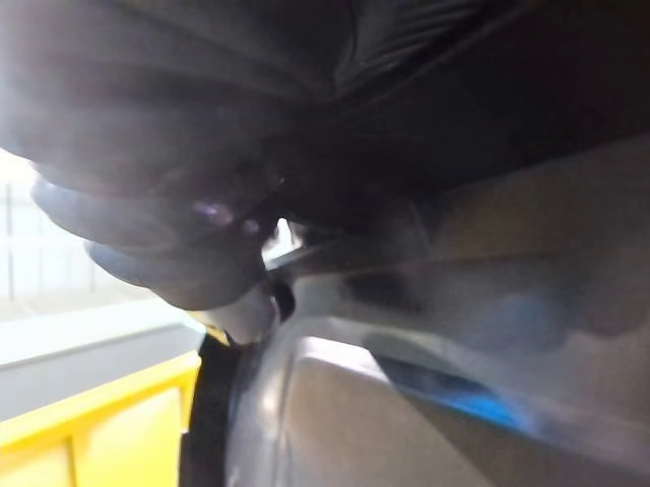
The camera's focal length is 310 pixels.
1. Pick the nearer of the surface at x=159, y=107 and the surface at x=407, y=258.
The surface at x=159, y=107
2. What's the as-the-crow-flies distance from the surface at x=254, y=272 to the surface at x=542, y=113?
8.4 cm
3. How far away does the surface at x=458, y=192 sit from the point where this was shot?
8.8 cm
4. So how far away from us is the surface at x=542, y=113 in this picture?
6.9 cm
